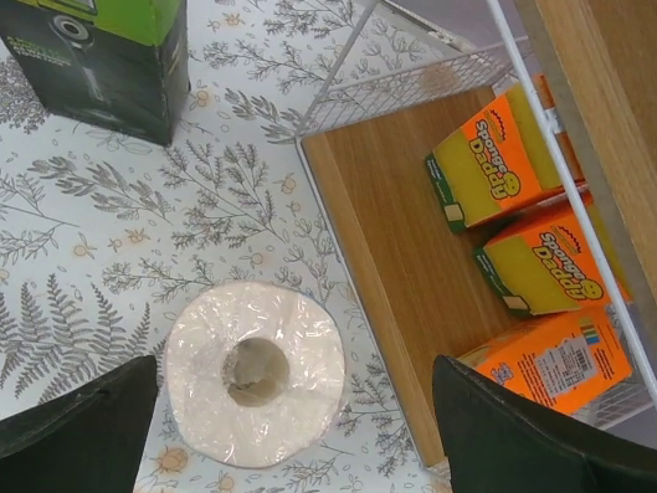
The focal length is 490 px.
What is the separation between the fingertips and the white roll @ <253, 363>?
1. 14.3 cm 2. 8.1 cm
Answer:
1
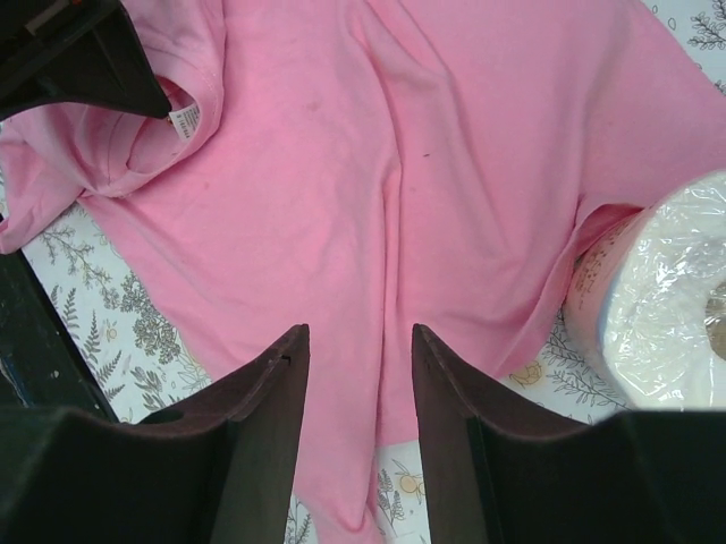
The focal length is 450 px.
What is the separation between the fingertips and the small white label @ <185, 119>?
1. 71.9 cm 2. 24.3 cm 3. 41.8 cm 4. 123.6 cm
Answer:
2
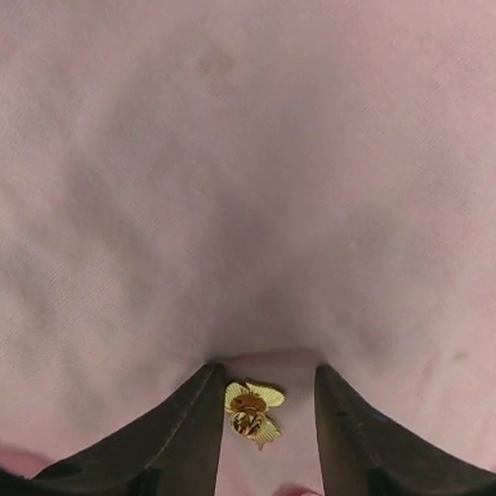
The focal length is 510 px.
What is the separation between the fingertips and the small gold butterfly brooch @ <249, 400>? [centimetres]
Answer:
1.0 cm
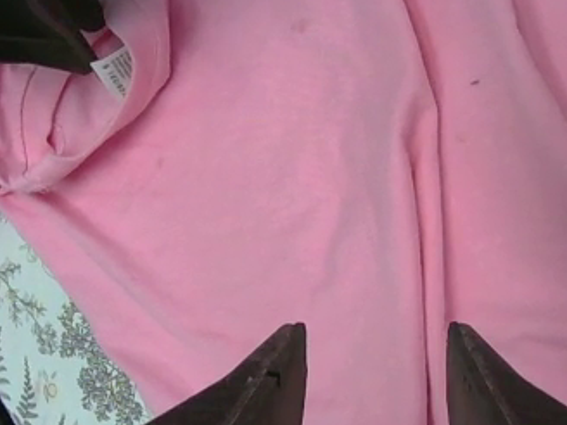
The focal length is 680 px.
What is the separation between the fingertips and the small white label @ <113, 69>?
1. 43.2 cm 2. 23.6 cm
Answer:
2
